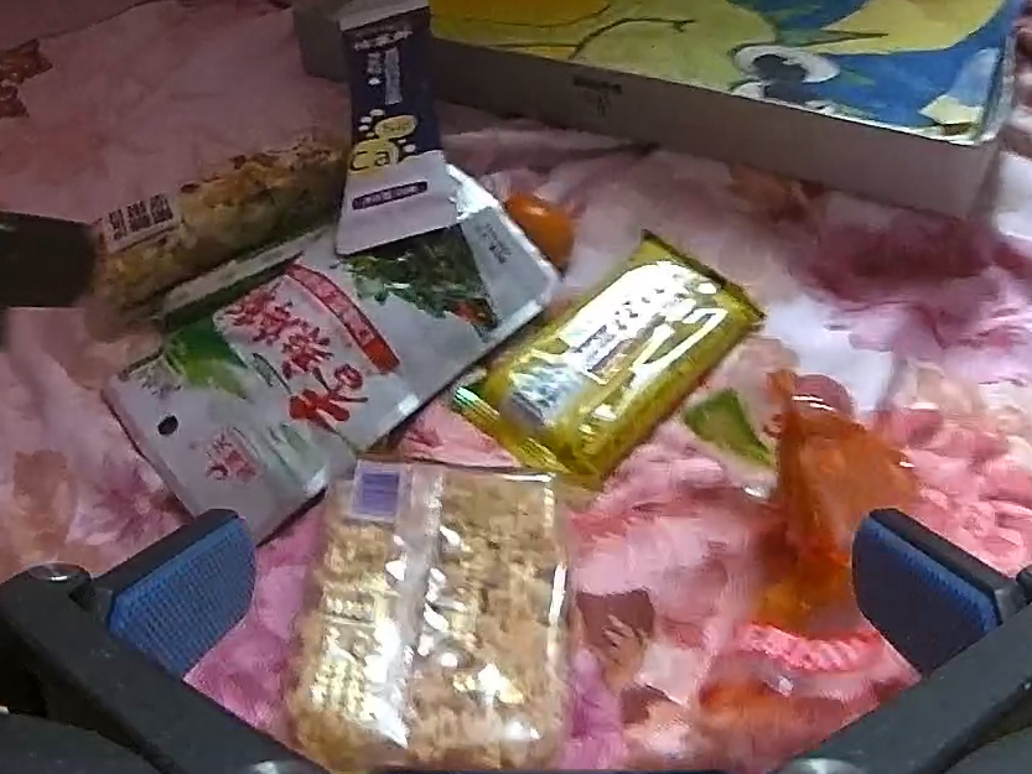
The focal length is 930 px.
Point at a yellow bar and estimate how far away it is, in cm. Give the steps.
Location: (618, 353)
Endpoints: (561, 313), (664, 420)
Span in pixels = √((664 − 561)² + (420 − 313)²) = 149 px
Real span ≈ 5.5 cm
Distance from the camera = focal length × real span ÷ span in pixels = 930 × 5.5 ÷ 149 = 34.3 cm
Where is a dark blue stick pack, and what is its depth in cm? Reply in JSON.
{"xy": [392, 118], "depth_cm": 37.1}
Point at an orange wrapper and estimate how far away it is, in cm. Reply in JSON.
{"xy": [823, 508], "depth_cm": 24.2}
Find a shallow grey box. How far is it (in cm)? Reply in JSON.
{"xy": [742, 136], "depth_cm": 38.6}
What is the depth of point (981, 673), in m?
0.069
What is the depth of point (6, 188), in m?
0.394
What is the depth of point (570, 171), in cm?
41.4
